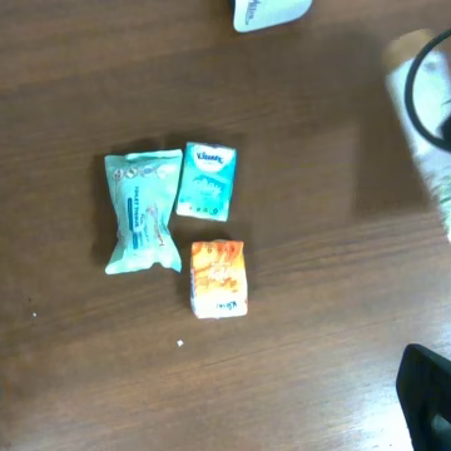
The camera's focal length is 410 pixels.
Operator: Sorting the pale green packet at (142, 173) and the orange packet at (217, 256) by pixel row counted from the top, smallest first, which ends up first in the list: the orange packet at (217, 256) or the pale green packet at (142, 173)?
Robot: the pale green packet
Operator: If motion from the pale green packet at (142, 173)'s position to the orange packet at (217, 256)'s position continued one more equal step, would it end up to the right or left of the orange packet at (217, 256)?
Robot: right
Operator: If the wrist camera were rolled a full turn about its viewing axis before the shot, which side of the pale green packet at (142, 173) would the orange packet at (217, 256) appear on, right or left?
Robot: right
